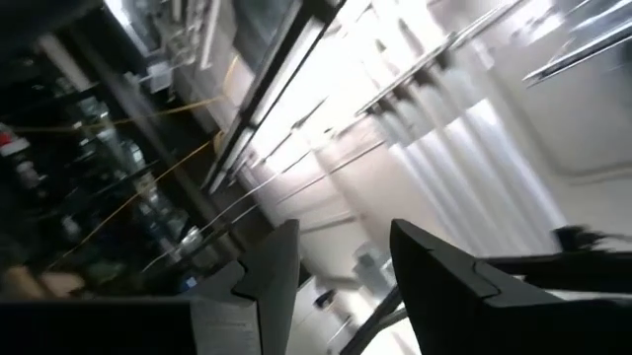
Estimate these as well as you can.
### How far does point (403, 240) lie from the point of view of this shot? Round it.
Approximately 9 centimeters.

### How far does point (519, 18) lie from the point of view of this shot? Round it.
Approximately 107 centimeters.

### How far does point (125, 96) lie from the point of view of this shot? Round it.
Approximately 322 centimeters.

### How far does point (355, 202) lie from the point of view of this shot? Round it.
Approximately 231 centimeters.

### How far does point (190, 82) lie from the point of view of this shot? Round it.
Approximately 322 centimeters.

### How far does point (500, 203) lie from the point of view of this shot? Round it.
Approximately 129 centimeters.

